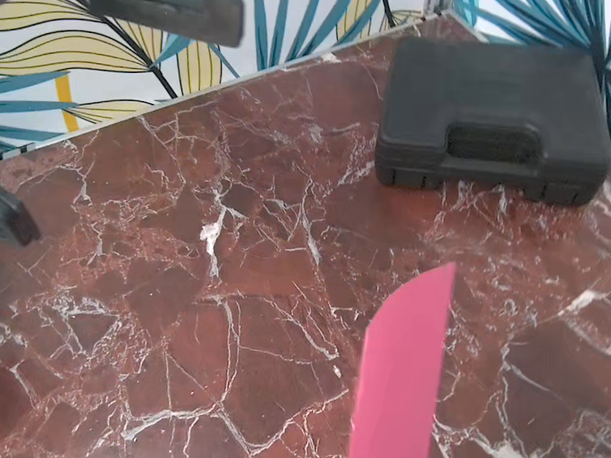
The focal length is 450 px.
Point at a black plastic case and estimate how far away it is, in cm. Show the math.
Position in the image: (493, 113)
Edge pixels: (384, 106), (605, 131)
Size in the image = √((605 - 384)² + (131 - 106)²) = 222 px
Physical size ≈ 22.4 cm
Depth = focal length × physical size / size in the image = 450 × 22.4 / 222 = 45.4 cm
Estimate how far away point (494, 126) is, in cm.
47.2
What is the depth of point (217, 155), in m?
0.548
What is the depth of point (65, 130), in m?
0.644
